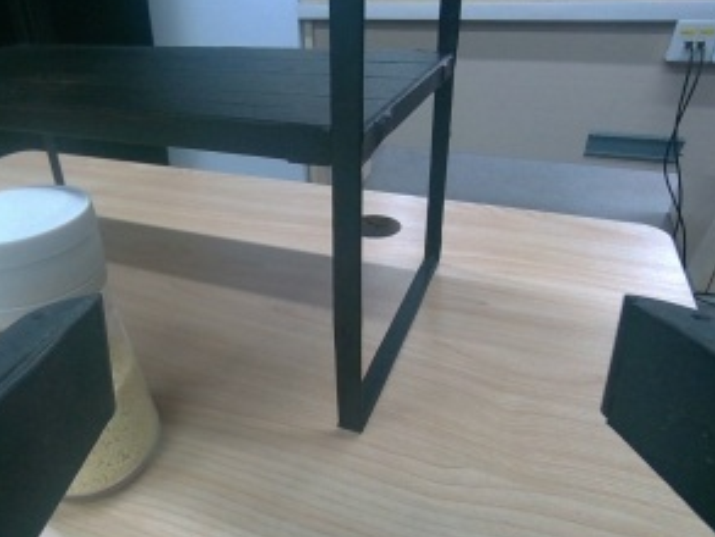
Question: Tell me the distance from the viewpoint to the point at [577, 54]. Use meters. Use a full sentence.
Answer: Along the camera's viewing axis, the point at [577, 54] is 1.56 metres out.

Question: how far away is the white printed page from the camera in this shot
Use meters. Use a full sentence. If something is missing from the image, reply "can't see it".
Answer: can't see it

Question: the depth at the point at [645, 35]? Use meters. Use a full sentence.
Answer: Along the camera's viewing axis, the point at [645, 35] is 1.51 metres out.

